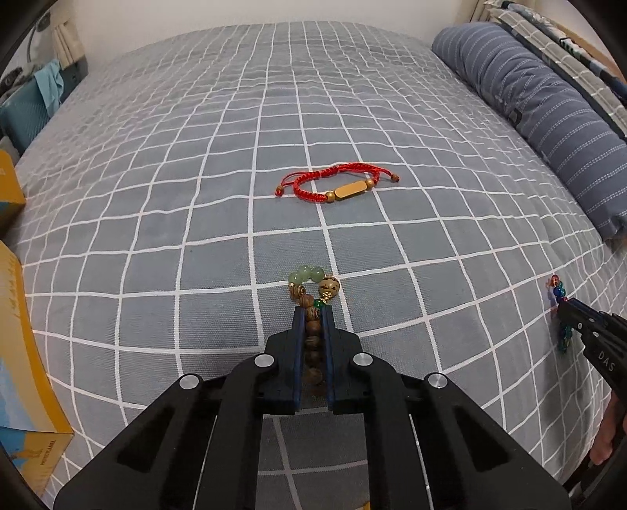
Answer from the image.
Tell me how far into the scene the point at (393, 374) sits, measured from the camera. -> About 6.5 centimeters
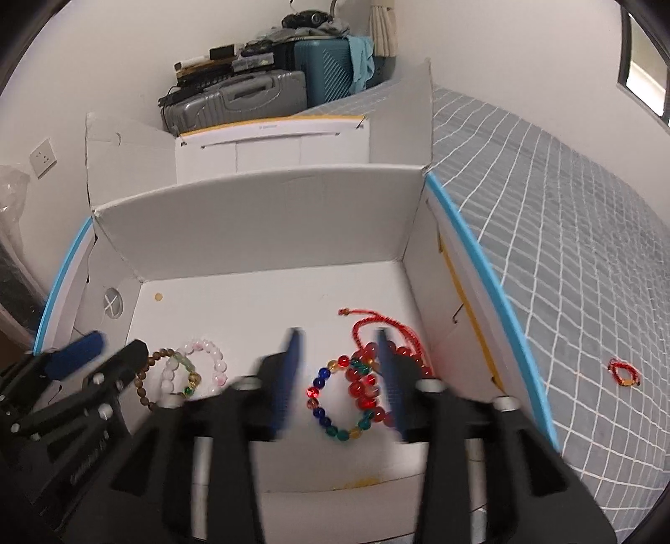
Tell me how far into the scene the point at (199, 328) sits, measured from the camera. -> About 23.0 centimeters
